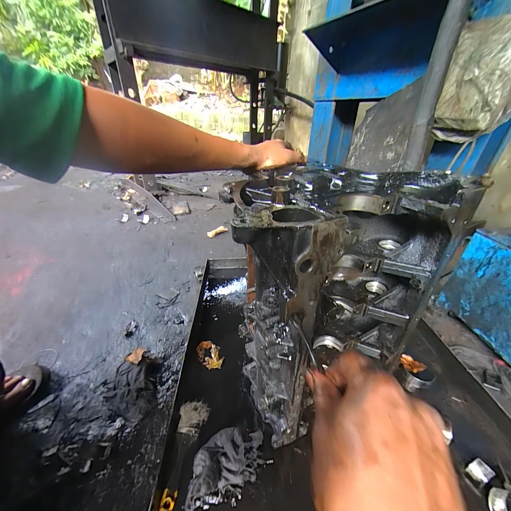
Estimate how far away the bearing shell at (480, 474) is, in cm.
41.5
